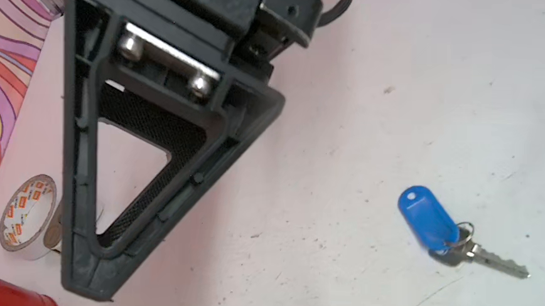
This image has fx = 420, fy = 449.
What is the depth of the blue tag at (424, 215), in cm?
27.2
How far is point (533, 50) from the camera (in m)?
0.294
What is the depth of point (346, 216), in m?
0.312
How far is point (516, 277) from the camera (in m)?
0.245
